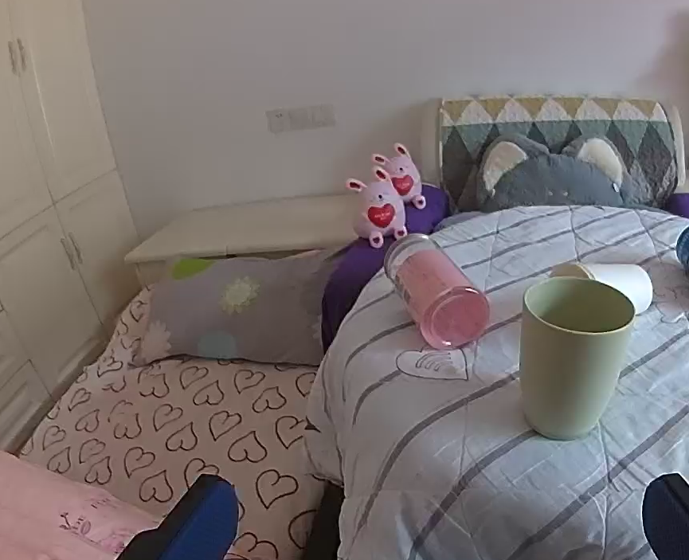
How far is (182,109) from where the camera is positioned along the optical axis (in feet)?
5.917

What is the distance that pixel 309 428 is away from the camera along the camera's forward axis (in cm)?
59.5

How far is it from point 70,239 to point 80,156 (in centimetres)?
34.8

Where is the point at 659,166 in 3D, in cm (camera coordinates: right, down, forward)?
(82.5, -33.4, 109.7)

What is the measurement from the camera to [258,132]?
5.754ft

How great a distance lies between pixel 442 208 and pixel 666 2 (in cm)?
94.4

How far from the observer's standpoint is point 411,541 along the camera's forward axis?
349mm

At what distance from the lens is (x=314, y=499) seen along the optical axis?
2.760 ft

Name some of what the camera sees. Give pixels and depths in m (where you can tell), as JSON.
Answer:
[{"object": "striped quilt", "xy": [608, 475], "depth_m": 0.282}, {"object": "white paper cup", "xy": [632, 287]}, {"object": "pink bottle", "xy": [440, 301], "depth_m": 0.427}, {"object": "pale green cup", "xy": [576, 357], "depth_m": 0.278}]

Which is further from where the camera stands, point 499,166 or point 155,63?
point 155,63

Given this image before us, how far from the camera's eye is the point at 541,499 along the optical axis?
0.942 feet

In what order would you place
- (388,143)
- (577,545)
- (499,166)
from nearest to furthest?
(577,545) < (499,166) < (388,143)

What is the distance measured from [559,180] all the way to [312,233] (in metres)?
0.735

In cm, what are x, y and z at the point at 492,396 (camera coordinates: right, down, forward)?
(11.9, 9.4, 37.7)

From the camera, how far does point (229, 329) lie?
1.268 m

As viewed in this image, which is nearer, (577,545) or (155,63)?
(577,545)

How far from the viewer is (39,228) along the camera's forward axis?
1646mm

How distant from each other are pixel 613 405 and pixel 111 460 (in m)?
1.094
